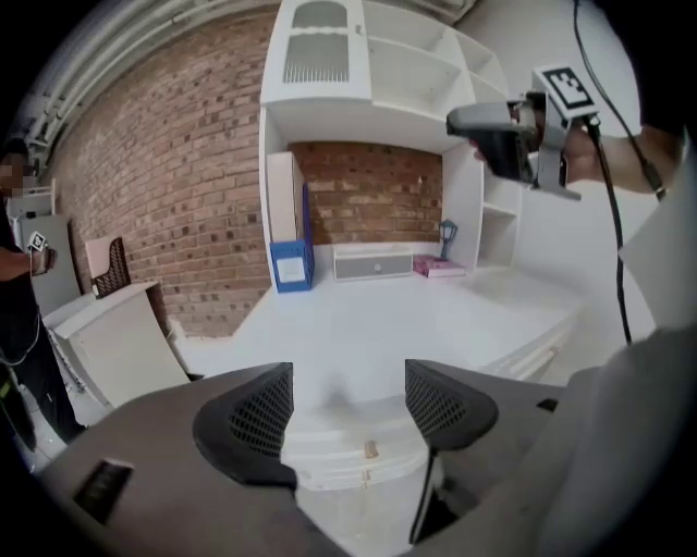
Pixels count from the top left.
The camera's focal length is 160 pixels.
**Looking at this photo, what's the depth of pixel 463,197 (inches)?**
21.2 in

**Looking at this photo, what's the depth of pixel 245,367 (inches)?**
6.8 in

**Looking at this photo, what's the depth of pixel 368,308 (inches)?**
12.5 in

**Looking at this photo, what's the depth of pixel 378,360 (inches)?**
7.4 in

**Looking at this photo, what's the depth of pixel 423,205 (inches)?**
29.6 in

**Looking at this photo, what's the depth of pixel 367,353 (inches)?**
8.0 in

